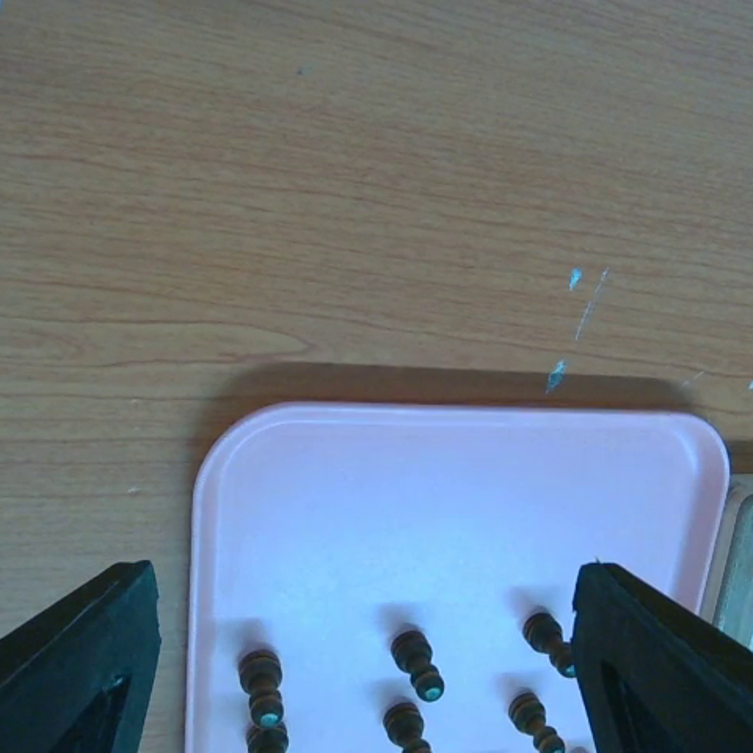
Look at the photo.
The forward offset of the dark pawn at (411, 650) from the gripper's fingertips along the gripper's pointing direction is 101 millimetres.
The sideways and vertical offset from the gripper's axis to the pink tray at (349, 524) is 7 millimetres to the left and 74 millimetres down.
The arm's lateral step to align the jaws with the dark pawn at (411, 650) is 18 millimetres to the right.
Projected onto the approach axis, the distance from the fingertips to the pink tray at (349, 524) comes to 114 millimetres.
